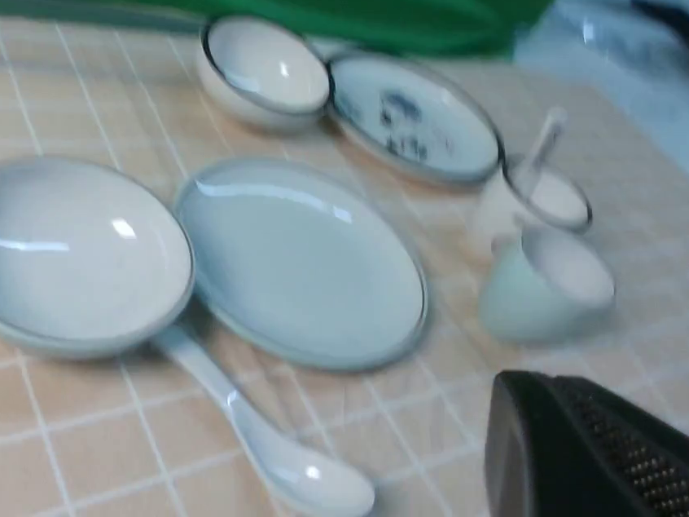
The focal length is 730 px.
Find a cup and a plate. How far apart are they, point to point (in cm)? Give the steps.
Cup: pixel (550, 289), depth ≈ 46.4 cm
Plate: pixel (311, 277), depth ≈ 47.6 cm
Offset across the image ≈ 14.9 cm
Depth offset = 47.6 - 46.4 = 1.2 cm
Distance = √(offset across the image² + depth offset²) = √(14.9² + 1.2²) = 14.9 cm
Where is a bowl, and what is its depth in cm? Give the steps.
Pixel: (264, 77)
Edge pixels: (198, 48), (327, 102)
Size in the image = √((327 - 198)² + (102 - 48)²) = 140 px
Real size ≈ 10.3 cm
Distance from the camera = focal length × real size / size in the image = 730 × 10.3 / 140 = 53.7 cm
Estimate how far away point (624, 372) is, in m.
0.546
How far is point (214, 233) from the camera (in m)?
0.461
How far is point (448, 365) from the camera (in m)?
0.477
